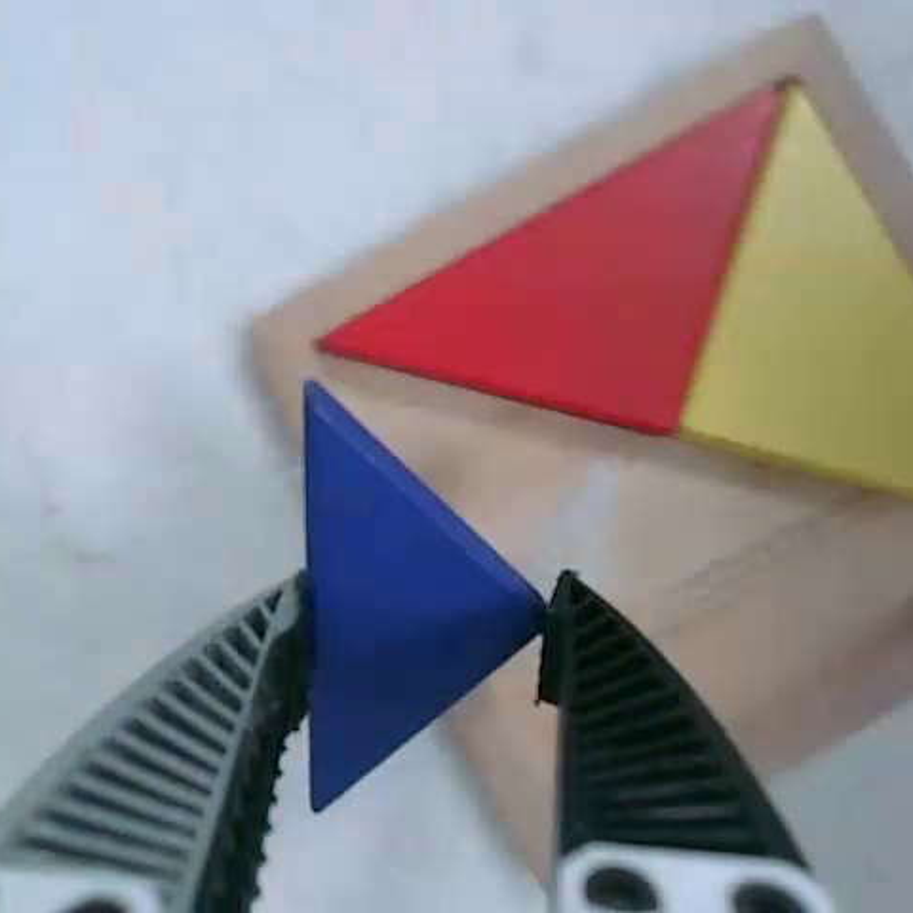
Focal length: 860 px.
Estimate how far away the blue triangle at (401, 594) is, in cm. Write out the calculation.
Real size ≈ 3.2 cm
Opposite edges: (306, 596), (536, 592)
Size in the image = √((536 - 306)² + (596 - 592)²) = 230 px
Depth = focal length × real size / size in the image = 860 × 3.2 / 230 = 12.0 cm
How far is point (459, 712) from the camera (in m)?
0.165
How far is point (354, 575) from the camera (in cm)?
11.7
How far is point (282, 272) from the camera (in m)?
0.177
